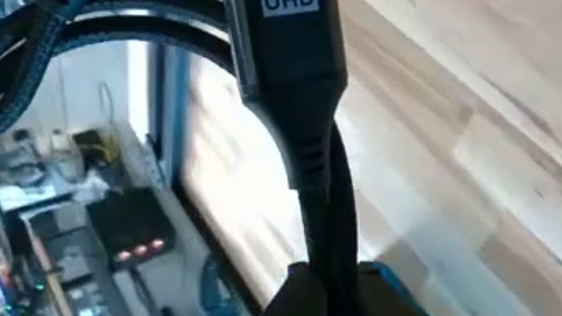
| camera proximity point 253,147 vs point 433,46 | point 433,46 |
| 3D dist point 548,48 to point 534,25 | 13 millimetres |
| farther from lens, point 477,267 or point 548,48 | point 477,267 |
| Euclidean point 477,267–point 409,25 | 158 millimetres |
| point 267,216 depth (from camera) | 582 millimetres |
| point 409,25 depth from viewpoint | 331 millimetres |
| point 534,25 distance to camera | 261 millimetres |
